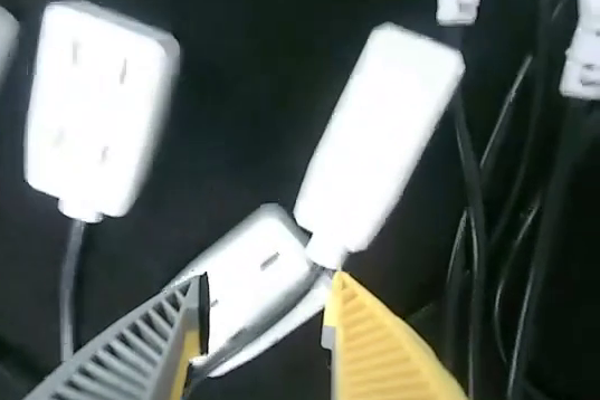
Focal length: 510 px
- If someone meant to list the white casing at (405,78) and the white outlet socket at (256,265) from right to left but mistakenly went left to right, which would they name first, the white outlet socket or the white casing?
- the white outlet socket
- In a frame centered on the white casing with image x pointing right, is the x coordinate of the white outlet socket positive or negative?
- negative
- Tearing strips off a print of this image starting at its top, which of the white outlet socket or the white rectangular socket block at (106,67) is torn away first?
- the white rectangular socket block
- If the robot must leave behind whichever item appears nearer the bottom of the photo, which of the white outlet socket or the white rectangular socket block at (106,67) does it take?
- the white rectangular socket block
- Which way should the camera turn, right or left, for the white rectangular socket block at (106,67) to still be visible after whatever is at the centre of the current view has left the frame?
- left
